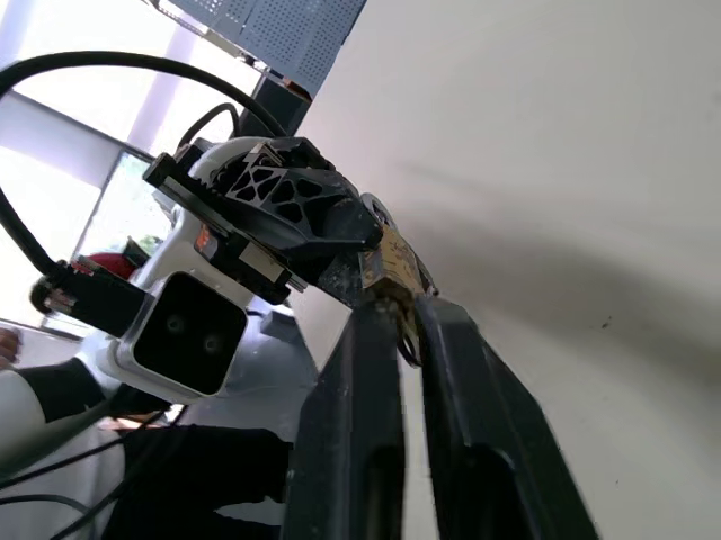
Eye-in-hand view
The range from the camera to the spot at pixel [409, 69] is 42.6 cm.
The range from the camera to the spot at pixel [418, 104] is 38.5 cm.
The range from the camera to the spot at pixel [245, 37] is 135.0 cm.
